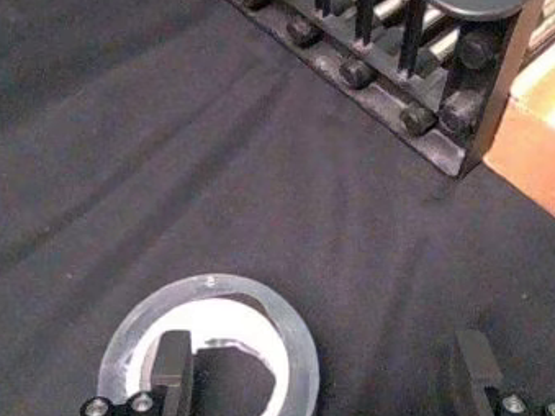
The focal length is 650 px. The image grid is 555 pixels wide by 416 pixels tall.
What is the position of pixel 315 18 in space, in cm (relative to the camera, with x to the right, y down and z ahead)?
(1.5, -7.6, 25.5)

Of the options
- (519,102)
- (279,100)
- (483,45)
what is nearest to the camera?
(483,45)

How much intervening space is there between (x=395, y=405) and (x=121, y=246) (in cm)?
10.5

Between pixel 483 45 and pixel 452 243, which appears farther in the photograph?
pixel 452 243

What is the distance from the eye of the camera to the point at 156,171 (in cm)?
24.4

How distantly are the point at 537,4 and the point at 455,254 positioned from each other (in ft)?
0.289

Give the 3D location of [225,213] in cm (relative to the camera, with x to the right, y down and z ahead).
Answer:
(-1.9, 0.2, 23.2)

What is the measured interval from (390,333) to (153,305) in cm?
7.4

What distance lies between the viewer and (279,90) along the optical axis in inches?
10.31

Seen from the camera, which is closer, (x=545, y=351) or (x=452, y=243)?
(x=545, y=351)

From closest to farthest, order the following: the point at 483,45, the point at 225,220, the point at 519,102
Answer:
1. the point at 483,45
2. the point at 519,102
3. the point at 225,220

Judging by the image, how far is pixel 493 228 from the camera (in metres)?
0.224

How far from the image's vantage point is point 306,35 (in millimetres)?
262

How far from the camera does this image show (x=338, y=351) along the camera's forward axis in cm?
20.4

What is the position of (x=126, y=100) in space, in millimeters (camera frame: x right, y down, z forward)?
(-61, -44, 263)

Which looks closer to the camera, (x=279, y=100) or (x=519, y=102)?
(x=519, y=102)

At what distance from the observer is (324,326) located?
209 mm

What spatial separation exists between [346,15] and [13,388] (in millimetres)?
186

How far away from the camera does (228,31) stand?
0.282 meters

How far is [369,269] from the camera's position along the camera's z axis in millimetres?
218

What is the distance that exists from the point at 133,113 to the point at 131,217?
0.159 feet

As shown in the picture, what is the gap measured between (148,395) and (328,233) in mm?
89

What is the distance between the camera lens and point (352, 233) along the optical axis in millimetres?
226
